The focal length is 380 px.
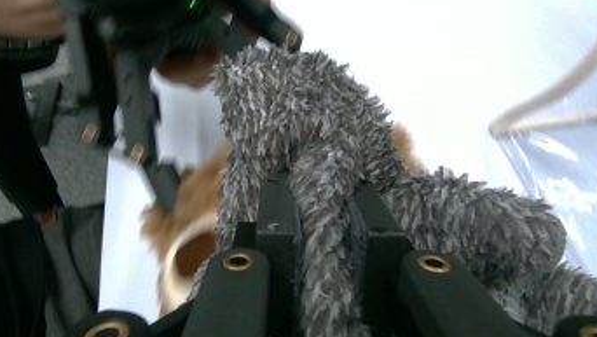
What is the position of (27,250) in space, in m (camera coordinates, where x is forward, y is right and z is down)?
(0.347, -0.262, 0.079)

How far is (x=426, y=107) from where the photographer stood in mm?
326

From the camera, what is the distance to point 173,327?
63 millimetres

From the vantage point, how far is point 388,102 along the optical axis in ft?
1.083

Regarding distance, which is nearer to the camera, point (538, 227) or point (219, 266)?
point (219, 266)

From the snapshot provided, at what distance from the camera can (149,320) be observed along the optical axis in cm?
22.5

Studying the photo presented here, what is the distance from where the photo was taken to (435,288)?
62mm

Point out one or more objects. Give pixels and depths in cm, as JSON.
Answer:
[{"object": "bear", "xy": [185, 217], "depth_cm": 15.5}]

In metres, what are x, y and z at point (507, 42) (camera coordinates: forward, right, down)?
(0.372, 0.198, -0.120)

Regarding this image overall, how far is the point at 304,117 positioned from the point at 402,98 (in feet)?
0.827

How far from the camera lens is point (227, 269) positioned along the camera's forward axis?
66 millimetres

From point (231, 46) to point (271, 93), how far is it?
7.0 centimetres

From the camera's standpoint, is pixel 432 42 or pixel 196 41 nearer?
pixel 196 41

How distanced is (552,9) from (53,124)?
1357mm

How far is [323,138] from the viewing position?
0.324ft

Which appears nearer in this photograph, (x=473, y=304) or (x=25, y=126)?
(x=473, y=304)

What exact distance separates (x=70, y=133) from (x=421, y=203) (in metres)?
1.350

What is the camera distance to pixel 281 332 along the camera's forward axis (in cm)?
7.5
